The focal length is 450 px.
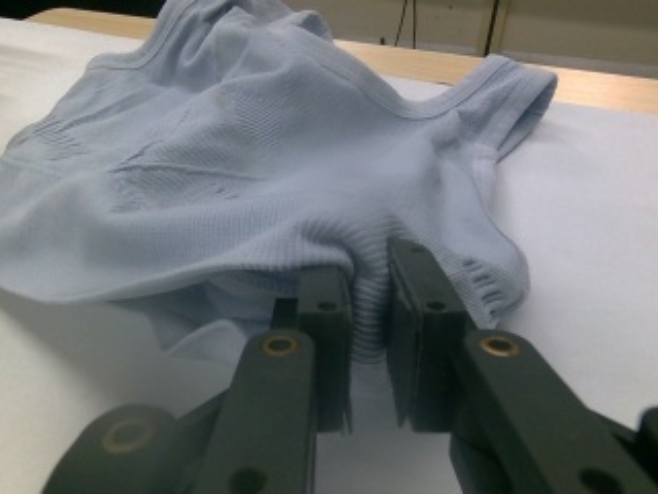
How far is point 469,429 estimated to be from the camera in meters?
0.07

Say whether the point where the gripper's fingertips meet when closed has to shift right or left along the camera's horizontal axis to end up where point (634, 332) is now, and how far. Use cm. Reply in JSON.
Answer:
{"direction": "right", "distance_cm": 11.8}

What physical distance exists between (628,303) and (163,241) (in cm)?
19.0

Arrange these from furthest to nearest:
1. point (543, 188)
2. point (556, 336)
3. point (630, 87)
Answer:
point (630, 87) > point (543, 188) > point (556, 336)

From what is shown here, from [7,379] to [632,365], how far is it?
0.25 meters

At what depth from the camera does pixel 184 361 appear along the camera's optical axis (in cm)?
18.4

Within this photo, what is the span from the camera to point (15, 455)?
161 mm

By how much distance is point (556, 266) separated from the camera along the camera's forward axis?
209mm

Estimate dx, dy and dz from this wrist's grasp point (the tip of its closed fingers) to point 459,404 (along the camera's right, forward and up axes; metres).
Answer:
(0.015, -0.035, -0.019)

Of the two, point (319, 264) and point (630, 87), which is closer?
point (319, 264)

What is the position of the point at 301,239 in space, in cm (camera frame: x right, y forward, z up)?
(-0.7, 10.7, 0.2)

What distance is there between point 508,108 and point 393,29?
49.44 inches

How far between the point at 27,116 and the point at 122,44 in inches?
5.25

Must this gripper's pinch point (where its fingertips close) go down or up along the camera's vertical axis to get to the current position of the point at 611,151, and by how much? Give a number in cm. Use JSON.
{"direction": "up", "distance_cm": 6.6}

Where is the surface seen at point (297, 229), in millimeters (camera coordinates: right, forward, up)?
(-8, 109, 4)

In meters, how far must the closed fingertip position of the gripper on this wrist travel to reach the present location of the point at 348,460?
0.08

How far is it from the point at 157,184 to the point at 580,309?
18.1 centimetres

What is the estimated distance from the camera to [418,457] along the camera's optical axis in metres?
0.15

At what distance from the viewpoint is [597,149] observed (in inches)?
10.65

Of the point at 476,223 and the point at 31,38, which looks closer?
the point at 476,223

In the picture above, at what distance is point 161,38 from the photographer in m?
0.25

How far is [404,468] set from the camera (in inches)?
5.98

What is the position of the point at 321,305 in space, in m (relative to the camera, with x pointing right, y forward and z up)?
(-0.001, 0.082, -0.011)

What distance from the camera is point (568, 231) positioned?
0.736 ft

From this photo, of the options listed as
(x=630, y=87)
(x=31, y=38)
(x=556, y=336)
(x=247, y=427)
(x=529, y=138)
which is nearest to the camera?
(x=247, y=427)

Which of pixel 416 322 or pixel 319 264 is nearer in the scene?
pixel 416 322

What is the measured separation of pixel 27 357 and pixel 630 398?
0.794 ft
